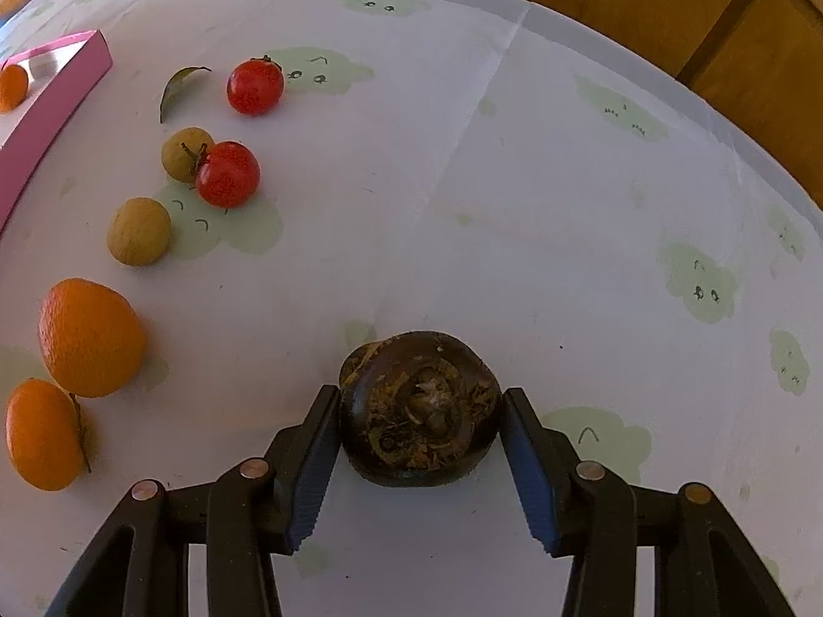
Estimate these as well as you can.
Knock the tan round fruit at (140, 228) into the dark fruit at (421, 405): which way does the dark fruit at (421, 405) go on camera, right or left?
right
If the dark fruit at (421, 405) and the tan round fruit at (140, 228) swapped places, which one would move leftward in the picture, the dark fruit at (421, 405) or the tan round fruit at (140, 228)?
the dark fruit
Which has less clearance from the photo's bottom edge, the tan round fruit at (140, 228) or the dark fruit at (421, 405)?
the dark fruit
